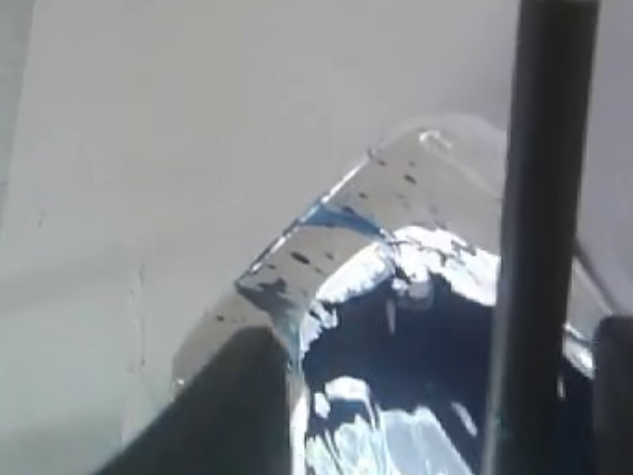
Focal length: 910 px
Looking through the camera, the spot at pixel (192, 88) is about 34.2 cm away.
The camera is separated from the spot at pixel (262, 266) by 25.8 cm.
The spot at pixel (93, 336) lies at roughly 57.8 cm from the camera.
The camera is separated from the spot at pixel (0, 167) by 97.7 cm.
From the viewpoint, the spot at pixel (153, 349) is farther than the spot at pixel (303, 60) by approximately 20.7 cm.
